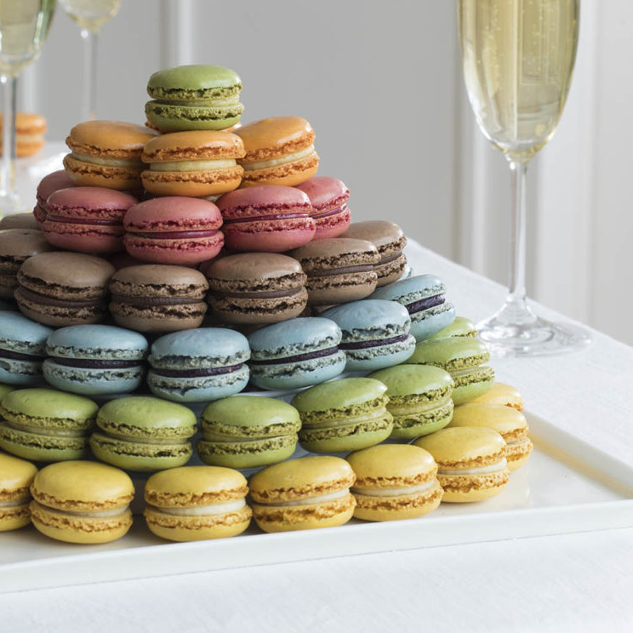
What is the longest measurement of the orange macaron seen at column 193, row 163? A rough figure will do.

4 centimetres.

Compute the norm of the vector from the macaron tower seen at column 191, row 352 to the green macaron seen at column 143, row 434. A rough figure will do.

4 centimetres.

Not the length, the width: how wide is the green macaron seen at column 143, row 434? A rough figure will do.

4 centimetres.

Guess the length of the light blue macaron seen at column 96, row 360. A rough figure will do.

4 centimetres.

